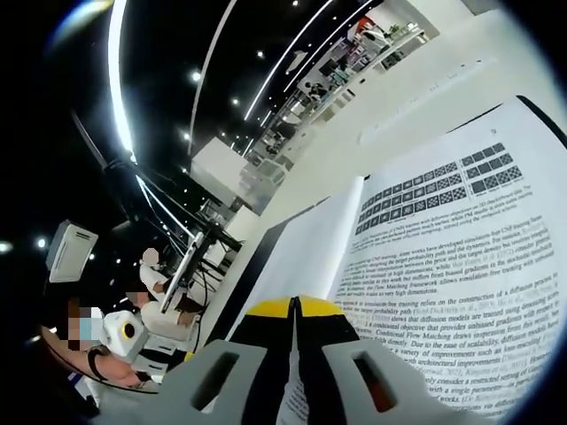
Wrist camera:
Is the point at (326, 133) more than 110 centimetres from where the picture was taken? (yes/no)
No
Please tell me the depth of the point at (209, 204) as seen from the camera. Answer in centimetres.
464.5 centimetres
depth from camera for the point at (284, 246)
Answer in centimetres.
26.7 centimetres
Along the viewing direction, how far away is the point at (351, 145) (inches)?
12.4 inches
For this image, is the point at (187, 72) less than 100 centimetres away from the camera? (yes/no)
No
